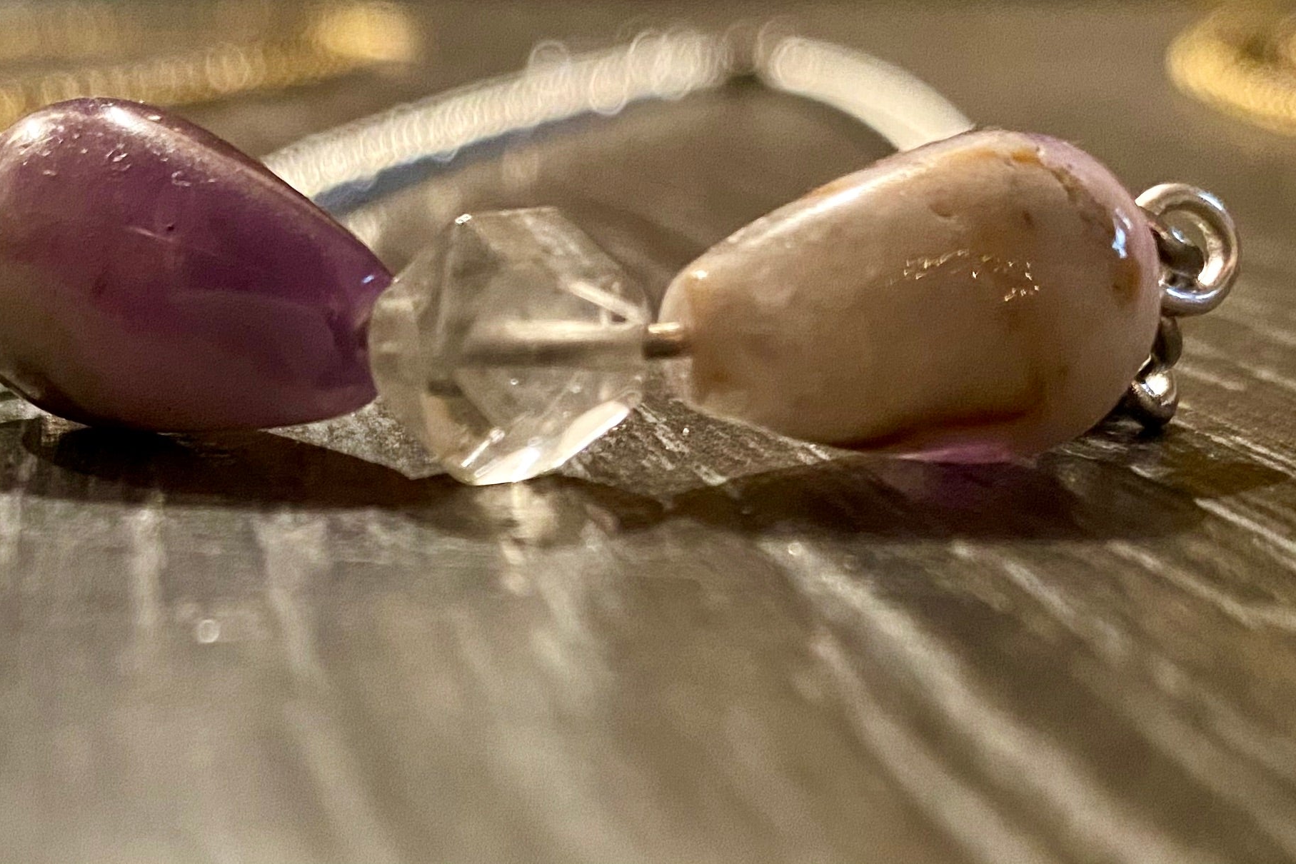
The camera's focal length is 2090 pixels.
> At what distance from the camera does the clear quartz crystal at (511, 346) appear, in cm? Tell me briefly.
The clear quartz crystal at (511, 346) sits 6.6 centimeters from the camera.
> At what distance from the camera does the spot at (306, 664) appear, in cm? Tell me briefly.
The spot at (306, 664) sits 5.8 centimeters from the camera.
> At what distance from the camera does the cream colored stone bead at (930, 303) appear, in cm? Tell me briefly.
The cream colored stone bead at (930, 303) sits 6.5 centimeters from the camera.
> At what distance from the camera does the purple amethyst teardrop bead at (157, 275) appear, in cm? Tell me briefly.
The purple amethyst teardrop bead at (157, 275) sits 6.7 centimeters from the camera.
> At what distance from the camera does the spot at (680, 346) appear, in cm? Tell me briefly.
The spot at (680, 346) sits 6.7 centimeters from the camera.
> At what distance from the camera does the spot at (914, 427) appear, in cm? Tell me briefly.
The spot at (914, 427) sits 6.7 centimeters from the camera.
